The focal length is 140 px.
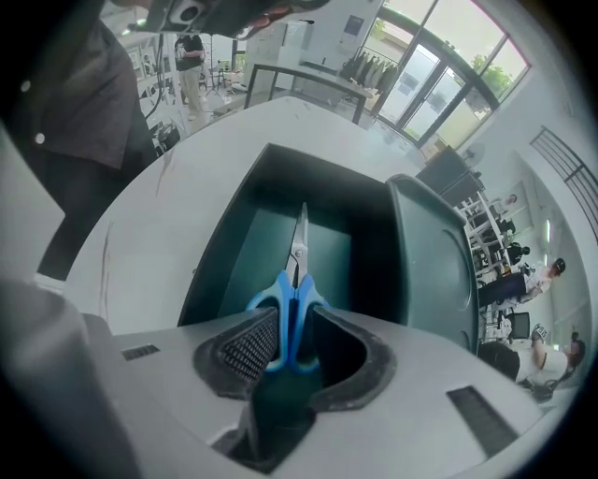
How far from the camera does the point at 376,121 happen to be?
2.755 metres

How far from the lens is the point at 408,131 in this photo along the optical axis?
2.729 meters

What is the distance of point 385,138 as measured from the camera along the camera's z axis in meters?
2.355

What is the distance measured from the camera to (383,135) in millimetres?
2426
